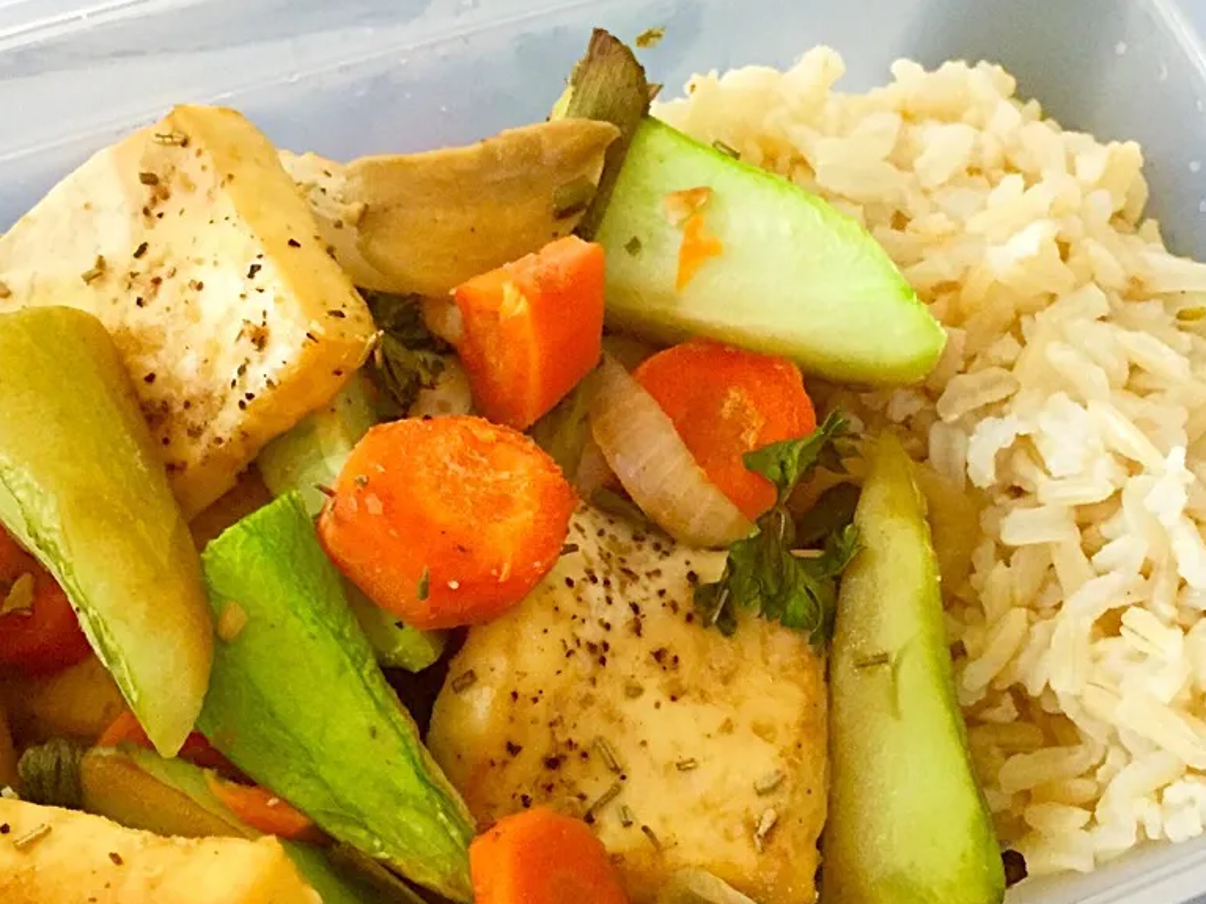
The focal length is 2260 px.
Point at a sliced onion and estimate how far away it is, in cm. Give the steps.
Pixel: (659, 464)
Endpoints: (595, 379), (720, 544)
Size in the image = sqrt((720 - 595)^2 + (544 - 379)^2) = 207 px
True size ≈ 2.3 cm
Distance = focal length * true size / size in the image = 2260 * 2.3 / 207 = 25.1 cm
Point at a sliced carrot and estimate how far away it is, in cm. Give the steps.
Pixel: (445, 519)
Endpoints: (319, 525), (574, 507)
Size in the image = sqrt((574 - 319)^2 + (525 - 507)^2) = 256 px
True size ≈ 2.6 cm
Distance = focal length * true size / size in the image = 2260 * 2.6 / 256 = 23.0 cm
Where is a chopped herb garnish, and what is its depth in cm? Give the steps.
Pixel: (779, 546)
Endpoints: (764, 617), (830, 414)
Size in the image = sqrt((830 - 764)^2 + (617 - 414)^2) = 213 px
True size ≈ 2.3 cm
Distance = focal length * true size / size in the image = 2260 * 2.3 / 213 = 24.4 cm
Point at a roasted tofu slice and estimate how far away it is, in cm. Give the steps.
Pixel: (184, 290)
Endpoints: (43, 200), (340, 384)
Size in the image = sqrt((340 - 43)^2 + (384 - 200)^2) = 349 px
True size ≈ 3.6 cm
Distance = focal length * true size / size in the image = 2260 * 3.6 / 349 = 23.3 cm
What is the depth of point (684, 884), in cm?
22.6
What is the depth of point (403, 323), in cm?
25.1
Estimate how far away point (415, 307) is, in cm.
25.2
